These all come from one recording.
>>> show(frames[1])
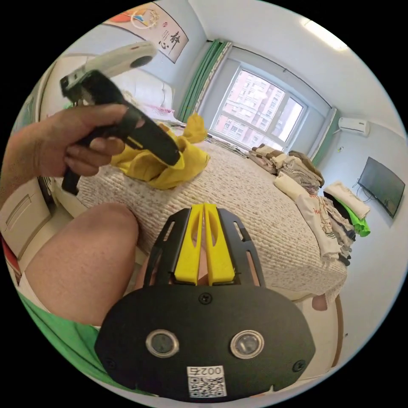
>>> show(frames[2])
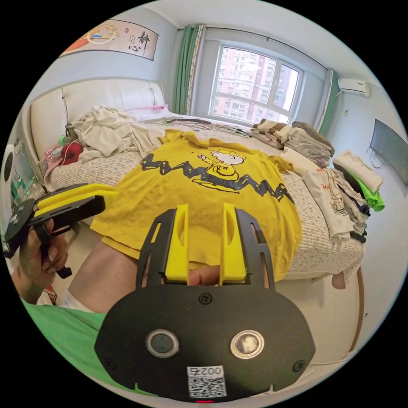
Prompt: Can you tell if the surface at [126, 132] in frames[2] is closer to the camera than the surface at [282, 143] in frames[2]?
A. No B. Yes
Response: B

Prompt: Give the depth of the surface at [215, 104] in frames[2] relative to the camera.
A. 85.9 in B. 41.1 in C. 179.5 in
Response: A

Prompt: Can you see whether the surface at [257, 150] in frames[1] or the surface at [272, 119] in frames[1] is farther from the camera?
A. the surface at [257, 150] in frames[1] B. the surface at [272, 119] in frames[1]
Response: B

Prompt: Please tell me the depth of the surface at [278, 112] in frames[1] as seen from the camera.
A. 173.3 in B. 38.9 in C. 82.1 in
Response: C

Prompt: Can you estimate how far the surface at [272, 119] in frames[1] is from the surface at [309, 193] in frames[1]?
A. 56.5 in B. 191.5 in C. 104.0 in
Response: C

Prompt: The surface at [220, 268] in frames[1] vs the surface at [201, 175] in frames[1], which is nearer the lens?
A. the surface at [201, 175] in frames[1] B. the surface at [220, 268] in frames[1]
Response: B

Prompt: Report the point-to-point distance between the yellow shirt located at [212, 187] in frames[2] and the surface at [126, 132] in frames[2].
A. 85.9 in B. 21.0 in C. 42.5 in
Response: B

